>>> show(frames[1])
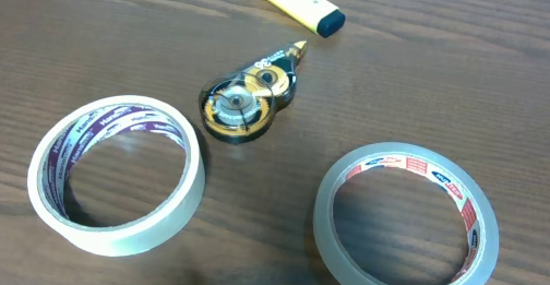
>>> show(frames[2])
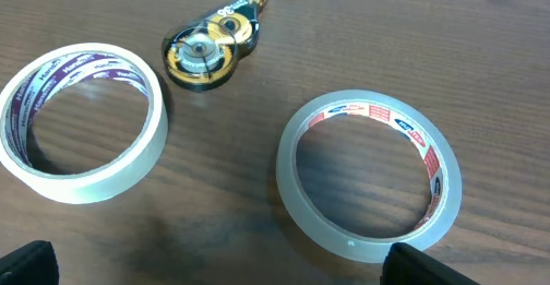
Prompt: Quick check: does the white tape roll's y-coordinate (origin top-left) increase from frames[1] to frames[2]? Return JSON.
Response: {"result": "no"}

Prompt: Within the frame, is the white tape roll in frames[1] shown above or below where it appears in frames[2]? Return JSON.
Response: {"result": "below"}

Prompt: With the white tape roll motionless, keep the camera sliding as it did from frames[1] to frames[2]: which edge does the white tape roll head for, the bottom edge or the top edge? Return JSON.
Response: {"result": "the top edge"}

